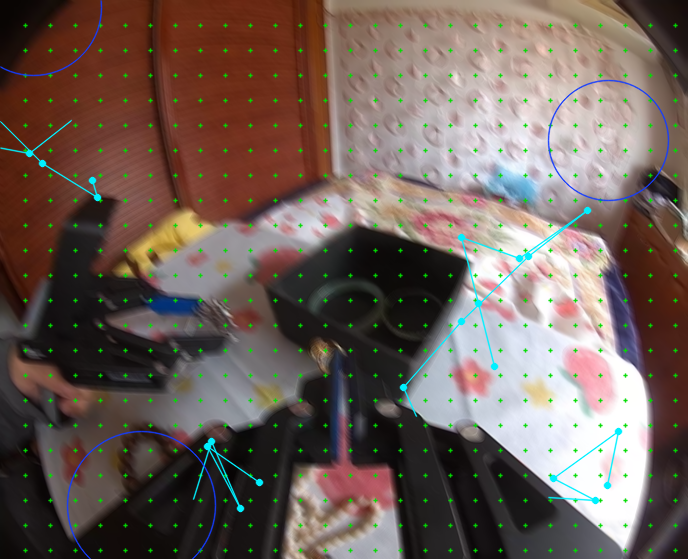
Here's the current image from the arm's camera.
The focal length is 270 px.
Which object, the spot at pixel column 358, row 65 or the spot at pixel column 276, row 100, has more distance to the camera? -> The spot at pixel column 358, row 65.
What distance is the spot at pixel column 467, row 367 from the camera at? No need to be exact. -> 20 cm.
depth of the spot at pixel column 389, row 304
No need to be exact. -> 24 cm.
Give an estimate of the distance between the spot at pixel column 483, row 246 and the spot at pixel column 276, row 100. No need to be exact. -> 104 cm.
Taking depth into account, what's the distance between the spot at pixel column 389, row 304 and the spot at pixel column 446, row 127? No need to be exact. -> 189 cm.
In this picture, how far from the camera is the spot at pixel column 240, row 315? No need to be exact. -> 26 cm.
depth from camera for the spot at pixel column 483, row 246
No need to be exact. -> 85 cm.
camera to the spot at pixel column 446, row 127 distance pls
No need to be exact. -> 155 cm.
